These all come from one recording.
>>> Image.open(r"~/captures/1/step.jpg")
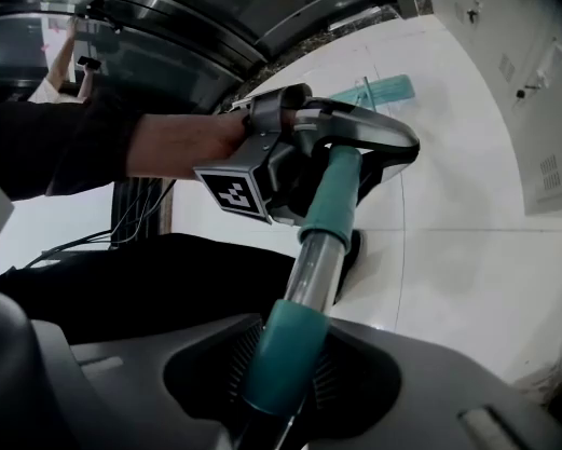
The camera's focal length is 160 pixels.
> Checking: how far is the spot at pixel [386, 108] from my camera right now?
About 41.2 centimetres.
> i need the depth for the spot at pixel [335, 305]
About 52.1 centimetres.
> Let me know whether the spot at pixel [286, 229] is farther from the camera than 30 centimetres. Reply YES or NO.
YES.
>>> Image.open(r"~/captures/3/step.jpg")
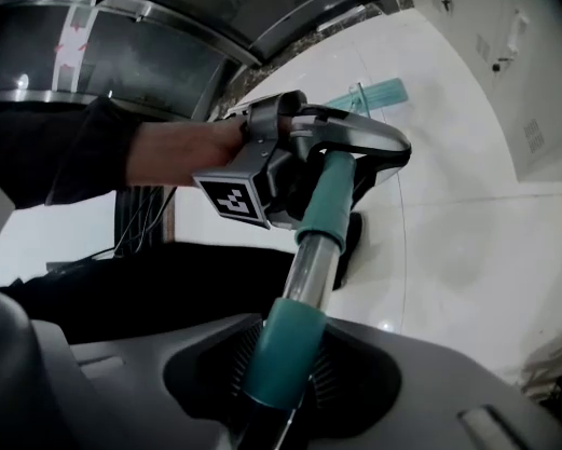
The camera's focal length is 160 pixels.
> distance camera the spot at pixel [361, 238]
About 49.8 centimetres.
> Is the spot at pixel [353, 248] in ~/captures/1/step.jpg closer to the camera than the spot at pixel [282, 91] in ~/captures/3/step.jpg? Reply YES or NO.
YES.
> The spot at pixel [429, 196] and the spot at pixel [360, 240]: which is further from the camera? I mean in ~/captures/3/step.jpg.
The spot at pixel [360, 240].
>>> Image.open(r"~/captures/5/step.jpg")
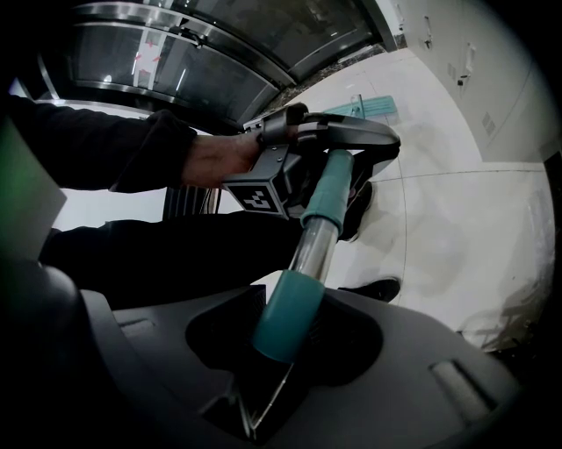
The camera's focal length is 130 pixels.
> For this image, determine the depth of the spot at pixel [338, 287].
About 57.9 centimetres.
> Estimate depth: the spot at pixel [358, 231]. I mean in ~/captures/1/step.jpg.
About 48.6 centimetres.
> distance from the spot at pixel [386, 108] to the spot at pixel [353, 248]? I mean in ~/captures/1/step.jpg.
About 46.6 centimetres.
